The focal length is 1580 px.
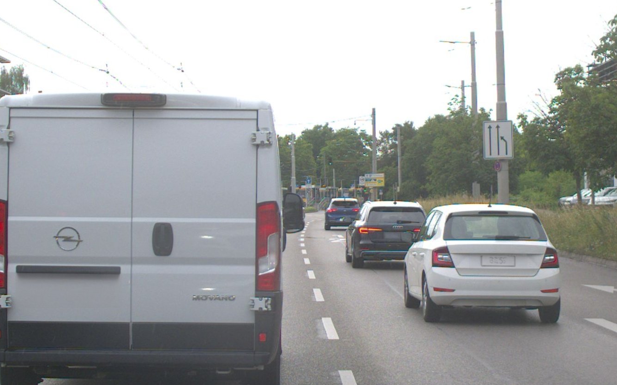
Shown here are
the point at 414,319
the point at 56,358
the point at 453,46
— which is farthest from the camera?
the point at 453,46

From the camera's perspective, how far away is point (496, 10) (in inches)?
2618

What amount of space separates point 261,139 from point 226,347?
4.33 ft

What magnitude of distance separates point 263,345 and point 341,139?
1373 mm

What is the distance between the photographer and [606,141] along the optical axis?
38127 mm

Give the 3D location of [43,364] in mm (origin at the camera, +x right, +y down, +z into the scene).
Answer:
(-1656, 1068, 9808)

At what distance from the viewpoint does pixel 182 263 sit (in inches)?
389

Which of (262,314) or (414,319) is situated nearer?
(262,314)

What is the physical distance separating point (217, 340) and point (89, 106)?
1.67 m

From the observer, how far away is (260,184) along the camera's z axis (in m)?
9.95

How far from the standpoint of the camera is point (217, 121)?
996 cm

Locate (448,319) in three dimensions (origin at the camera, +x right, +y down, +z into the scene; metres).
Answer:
(1.65, 1.49, 18.75)

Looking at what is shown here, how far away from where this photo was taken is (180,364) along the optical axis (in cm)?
988

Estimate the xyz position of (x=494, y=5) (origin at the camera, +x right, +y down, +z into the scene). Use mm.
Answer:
(7780, -7795, 66771)

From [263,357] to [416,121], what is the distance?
190ft

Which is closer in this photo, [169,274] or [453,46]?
[169,274]

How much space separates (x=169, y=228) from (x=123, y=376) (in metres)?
0.96

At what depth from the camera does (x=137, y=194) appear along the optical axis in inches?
390

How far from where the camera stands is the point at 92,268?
32.5 feet

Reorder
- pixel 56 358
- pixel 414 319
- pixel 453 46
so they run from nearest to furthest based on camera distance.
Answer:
pixel 56 358, pixel 414 319, pixel 453 46

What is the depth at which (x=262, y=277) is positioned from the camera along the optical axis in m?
9.93

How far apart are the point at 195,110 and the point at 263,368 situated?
1.67 meters

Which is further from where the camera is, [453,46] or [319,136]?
[453,46]
